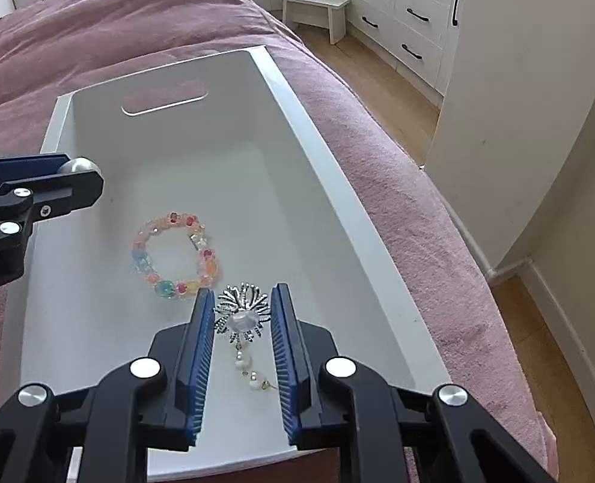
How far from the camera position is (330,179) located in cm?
18.7

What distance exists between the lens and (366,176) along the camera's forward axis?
1.093 ft

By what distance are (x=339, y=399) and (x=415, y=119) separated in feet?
4.707

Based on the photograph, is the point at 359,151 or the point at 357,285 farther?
the point at 359,151

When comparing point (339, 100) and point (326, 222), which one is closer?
point (326, 222)

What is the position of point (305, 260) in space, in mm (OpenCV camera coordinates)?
(6, 14, 264)

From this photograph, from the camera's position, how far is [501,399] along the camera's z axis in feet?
0.699

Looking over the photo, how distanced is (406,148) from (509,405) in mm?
1137

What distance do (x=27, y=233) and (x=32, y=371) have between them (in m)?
0.069

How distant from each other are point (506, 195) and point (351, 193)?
2.431 ft

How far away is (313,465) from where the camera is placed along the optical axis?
0.607 feet

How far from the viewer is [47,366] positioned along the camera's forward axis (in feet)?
0.464

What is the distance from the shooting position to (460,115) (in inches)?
32.32

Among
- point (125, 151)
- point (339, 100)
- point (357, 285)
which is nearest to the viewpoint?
point (357, 285)

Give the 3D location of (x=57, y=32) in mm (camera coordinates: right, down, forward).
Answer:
(-484, -425, 550)

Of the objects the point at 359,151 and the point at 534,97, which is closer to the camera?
the point at 359,151

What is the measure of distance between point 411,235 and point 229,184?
0.163 meters

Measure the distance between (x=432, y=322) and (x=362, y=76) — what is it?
1510 mm

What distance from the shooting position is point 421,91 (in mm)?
1420

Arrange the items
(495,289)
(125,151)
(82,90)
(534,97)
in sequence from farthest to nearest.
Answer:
(495,289) > (534,97) > (125,151) > (82,90)

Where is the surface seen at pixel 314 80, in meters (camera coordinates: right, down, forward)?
(0.025, -0.202, 0.435)

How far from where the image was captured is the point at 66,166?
6.05 inches

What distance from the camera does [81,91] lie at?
25.3cm
